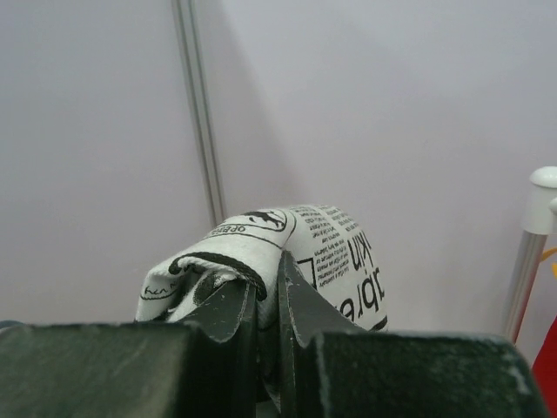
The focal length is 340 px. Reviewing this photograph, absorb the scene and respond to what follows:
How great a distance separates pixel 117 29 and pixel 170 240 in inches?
15.40

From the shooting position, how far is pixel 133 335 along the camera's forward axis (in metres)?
0.034

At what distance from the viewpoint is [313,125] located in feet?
2.047

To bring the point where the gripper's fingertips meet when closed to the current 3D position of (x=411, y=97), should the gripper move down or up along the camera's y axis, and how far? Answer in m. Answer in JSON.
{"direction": "up", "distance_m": 0.199}

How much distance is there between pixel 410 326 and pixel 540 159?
0.399 meters

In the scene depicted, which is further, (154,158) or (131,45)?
(154,158)

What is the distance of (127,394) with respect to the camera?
30 millimetres

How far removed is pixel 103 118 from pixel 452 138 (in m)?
0.553

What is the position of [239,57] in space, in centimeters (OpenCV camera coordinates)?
(-7.2, -28.8, 63.6)

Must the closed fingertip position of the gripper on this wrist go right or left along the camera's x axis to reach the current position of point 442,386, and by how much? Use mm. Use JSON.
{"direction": "right", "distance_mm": 19}

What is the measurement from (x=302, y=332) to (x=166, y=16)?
0.700 metres

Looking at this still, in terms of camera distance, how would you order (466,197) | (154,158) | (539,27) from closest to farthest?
(539,27) → (466,197) → (154,158)

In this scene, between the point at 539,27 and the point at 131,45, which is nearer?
the point at 539,27

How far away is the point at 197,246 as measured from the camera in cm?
11.7

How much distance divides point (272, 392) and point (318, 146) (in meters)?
0.559

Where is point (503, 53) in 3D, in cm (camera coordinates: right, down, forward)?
(30.4, -21.3, 45.4)

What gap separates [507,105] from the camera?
0.476 meters

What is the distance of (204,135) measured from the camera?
0.721 m

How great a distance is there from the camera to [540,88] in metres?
0.451

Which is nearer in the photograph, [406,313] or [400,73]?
[400,73]

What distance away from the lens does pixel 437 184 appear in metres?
0.565

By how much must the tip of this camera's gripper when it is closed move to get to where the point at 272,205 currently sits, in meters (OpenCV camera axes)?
(-0.008, -0.033, 0.595)

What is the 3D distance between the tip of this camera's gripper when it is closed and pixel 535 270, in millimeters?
337

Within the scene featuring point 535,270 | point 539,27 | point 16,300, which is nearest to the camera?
point 535,270

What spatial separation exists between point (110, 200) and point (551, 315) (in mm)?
767

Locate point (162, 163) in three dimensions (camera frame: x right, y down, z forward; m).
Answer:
(-0.225, -0.094, 0.660)

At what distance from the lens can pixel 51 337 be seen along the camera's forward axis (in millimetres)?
34
